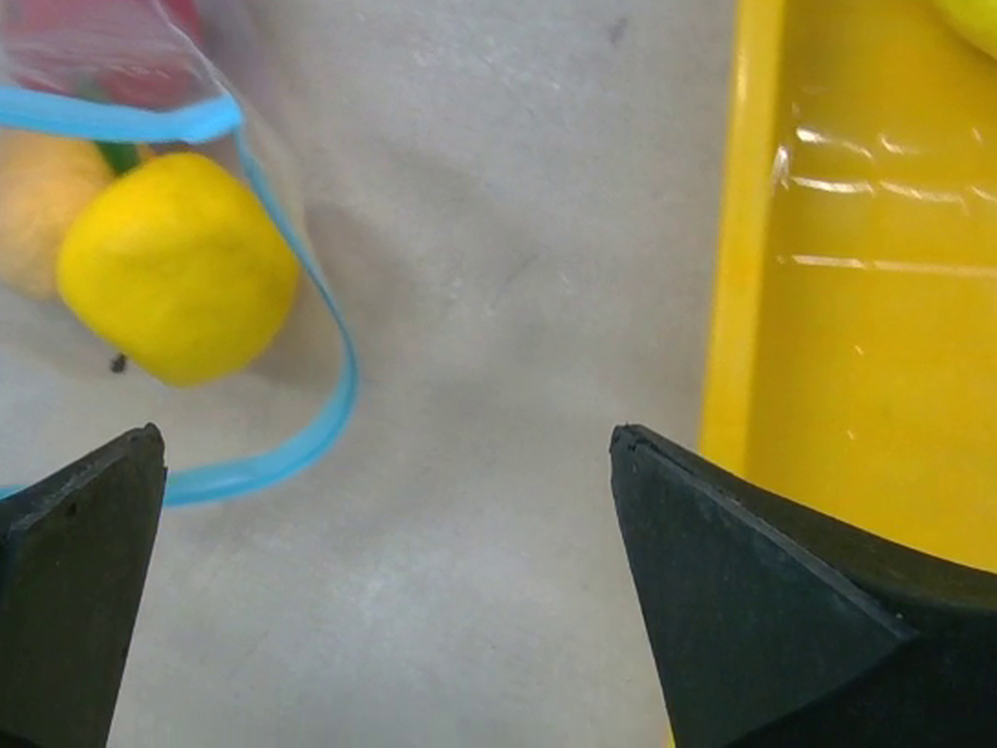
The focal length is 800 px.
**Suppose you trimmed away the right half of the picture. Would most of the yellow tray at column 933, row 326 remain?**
no

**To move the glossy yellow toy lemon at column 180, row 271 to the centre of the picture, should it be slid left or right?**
right

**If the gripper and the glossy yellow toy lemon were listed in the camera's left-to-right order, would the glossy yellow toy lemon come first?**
yes

